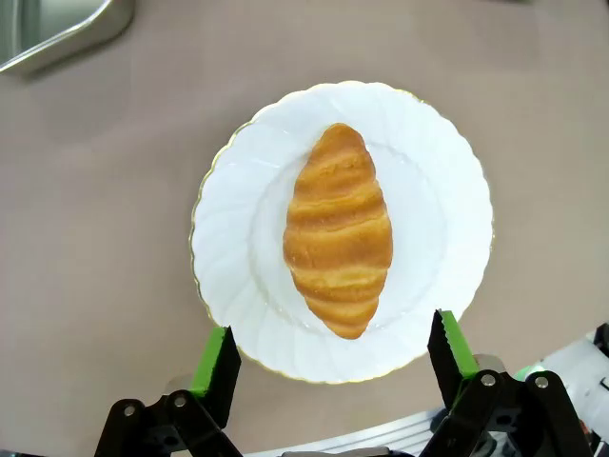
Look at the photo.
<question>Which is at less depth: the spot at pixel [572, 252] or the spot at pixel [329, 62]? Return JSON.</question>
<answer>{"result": "spot at pixel [329, 62]"}</answer>
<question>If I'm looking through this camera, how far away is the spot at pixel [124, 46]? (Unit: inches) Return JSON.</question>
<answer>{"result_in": 7.5}</answer>
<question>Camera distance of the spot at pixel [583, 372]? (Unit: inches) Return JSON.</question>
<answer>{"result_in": 16.1}</answer>
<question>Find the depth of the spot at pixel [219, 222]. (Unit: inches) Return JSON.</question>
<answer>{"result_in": 8.6}</answer>
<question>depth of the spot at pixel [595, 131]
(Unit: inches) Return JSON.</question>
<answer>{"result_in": 10.0}</answer>
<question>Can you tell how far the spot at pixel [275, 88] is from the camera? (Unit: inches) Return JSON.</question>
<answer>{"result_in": 8.4}</answer>
